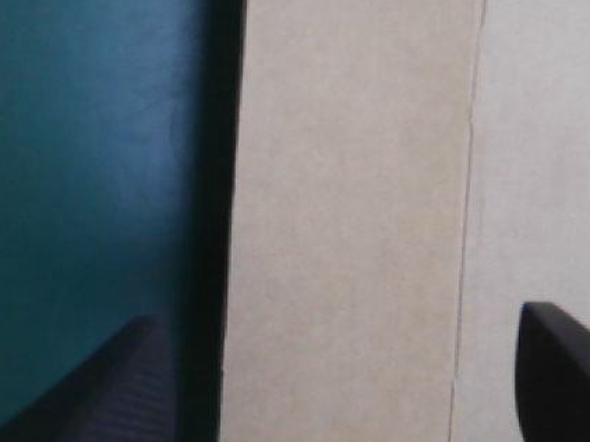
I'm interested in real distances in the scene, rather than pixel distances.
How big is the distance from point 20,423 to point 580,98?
0.24m

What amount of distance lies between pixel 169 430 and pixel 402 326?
0.415 ft

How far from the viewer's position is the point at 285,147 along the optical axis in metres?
0.21

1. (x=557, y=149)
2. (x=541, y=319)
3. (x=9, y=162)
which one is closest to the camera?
(x=541, y=319)

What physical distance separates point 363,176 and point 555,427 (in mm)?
130

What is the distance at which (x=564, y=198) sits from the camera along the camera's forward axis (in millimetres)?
263

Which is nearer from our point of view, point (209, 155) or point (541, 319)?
point (541, 319)

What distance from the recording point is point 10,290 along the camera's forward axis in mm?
209

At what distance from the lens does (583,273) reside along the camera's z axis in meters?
0.27

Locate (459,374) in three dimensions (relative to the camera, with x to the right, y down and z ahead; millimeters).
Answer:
(61, 57, 256)

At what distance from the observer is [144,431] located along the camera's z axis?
0.11 meters

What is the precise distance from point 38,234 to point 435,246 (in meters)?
0.13

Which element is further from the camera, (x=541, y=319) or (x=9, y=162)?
(x=9, y=162)

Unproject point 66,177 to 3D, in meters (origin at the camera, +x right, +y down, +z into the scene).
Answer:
(-0.068, -0.013, 0.211)

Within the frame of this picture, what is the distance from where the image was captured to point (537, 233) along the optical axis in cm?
26.1

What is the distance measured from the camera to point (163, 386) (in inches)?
4.56

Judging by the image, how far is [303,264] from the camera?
0.22m

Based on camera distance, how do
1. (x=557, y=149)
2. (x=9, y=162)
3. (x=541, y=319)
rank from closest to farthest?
(x=541, y=319), (x=9, y=162), (x=557, y=149)

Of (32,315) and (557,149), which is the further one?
(557,149)

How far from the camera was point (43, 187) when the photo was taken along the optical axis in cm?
20.9

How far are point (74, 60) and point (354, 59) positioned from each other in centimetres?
8.5

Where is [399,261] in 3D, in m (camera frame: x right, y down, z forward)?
(0.035, 0.014, 0.230)

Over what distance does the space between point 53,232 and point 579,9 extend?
206mm
